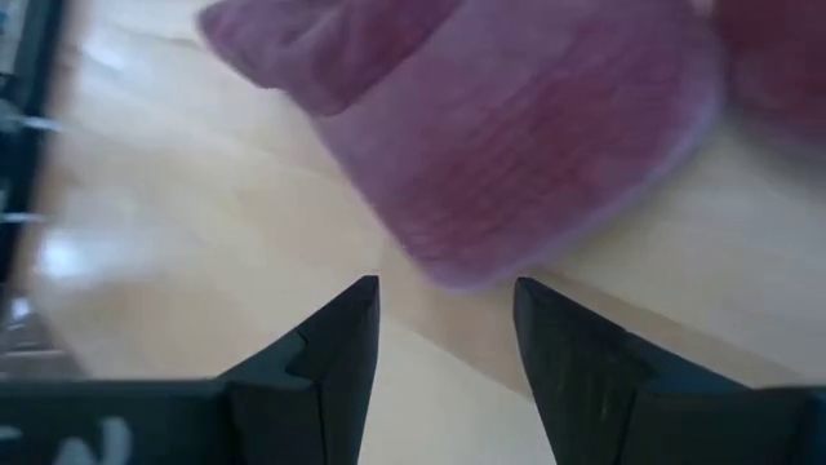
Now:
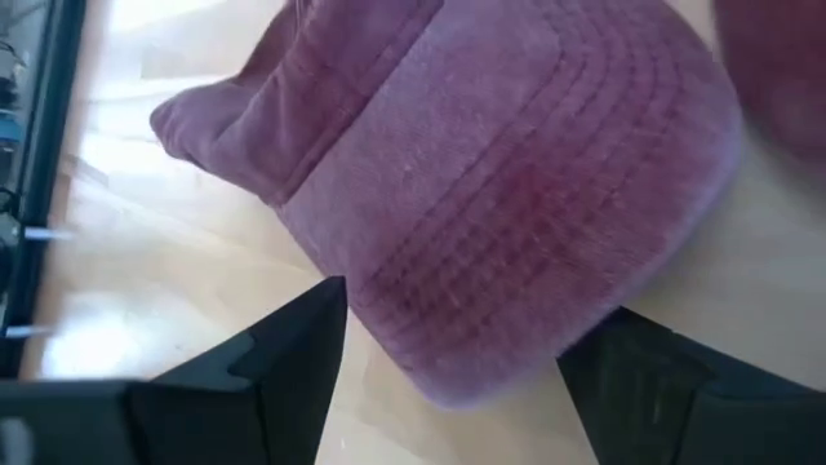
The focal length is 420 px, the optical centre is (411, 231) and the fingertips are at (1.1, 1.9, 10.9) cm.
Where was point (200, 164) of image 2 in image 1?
[256, 65]
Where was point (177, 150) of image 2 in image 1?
[234, 51]
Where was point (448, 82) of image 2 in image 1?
[502, 24]
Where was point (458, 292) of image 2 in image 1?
[488, 196]
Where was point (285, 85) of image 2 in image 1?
[361, 8]
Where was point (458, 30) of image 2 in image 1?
out of view
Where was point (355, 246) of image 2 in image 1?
[402, 154]
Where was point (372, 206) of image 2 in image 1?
[422, 121]
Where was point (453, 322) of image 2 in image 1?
[479, 220]
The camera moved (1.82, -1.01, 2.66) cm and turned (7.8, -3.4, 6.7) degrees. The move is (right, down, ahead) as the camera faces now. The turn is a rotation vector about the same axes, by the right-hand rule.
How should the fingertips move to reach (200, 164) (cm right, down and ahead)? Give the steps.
In image 1: (256, 65)
Lens distortion: small
Corrected for the turn = (256, 65) rotated by (-7.8, 3.4, -6.7) degrees = (275, 147)
Disparity in x = 275 - 200 = 75 px
Pixels from centre = 275 - 411 = -136 px
Depth = (focal length × move right - pixels from centre × move ahead) / disparity = (420 × 1.82 - (-136) × 2.66) / 75 = (764.4 - (-361.76)) / 75 = 1126.16 / 75 = 15.0 cm
Right of the camera = (x - centre x) × depth / focal length = (200 - 411) × 15.0 / 420 = -7.5 cm
Down from the camera = (y - centre y) × depth / focal length = (164 - 231) × 15.0 / 420 = -2.4 cm
From the fingertips = (right, down, depth) - fingertips = (-7.5, -2.4, 15.0) - (1.1, 1.9, 10.9) = (-8.6, -4.3, 4.1) cm
Between the fingers? no
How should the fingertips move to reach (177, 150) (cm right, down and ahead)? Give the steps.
In image 1: (234, 51)
Lens distortion: small
Corrected for the turn = (234, 51) rotated by (-7.8, 3.4, -6.7) degrees = (254, 137)
Disparity in x = 254 - 177 = 77 px
Pixels from centre = 254 - 411 = -157 px
Depth = (focal length × move right - pixels from centre × move ahead) / disparity = (420 × 1.82 - (-157) × 2.66) / 77 = (764.4 - (-417.62)) / 77 = 1182.02 / 77 = 15.4 cm
Right of the camera = (x - centre x) × depth / focal length = (177 - 411) × 15.4 / 420 = -8.6 cm
Down from the camera = (y - centre y) × depth / focal length = (150 - 231) × 15.4 / 420 = -3.0 cm
From the fingertips = (right, down, depth) - fingertips = (-8.6, -3.0, 15.4) - (1.1, 1.9, 10.9) = (-9.7, -4.9, 4.5) cm
Between the fingers? no
